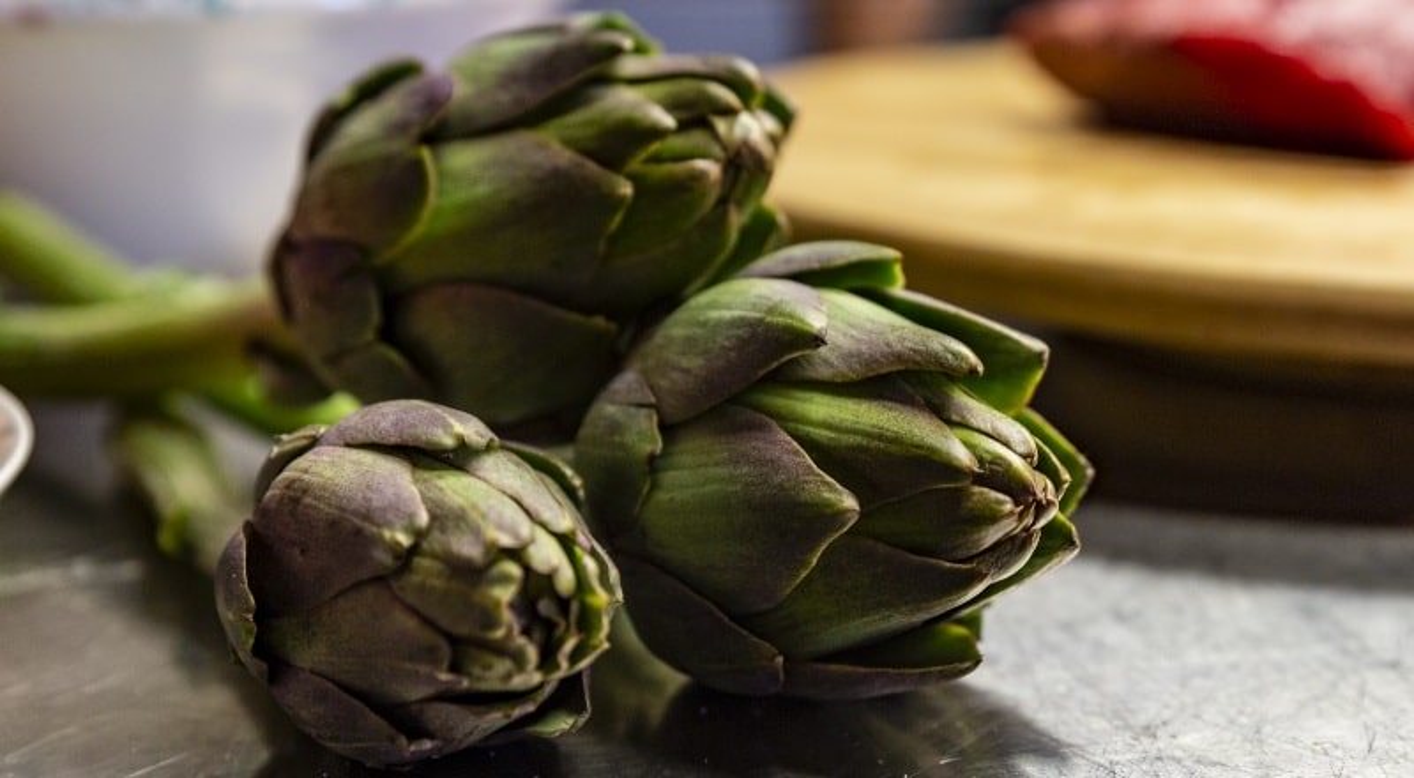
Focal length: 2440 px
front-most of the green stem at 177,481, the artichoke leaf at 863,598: the artichoke leaf
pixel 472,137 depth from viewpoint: 17.7 in
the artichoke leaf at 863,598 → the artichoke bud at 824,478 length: 0.8 in
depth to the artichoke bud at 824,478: 15.1 in
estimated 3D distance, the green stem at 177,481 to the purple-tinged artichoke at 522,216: 4.2 in
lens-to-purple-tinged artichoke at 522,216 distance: 17.3 in
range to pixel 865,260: 16.2 in
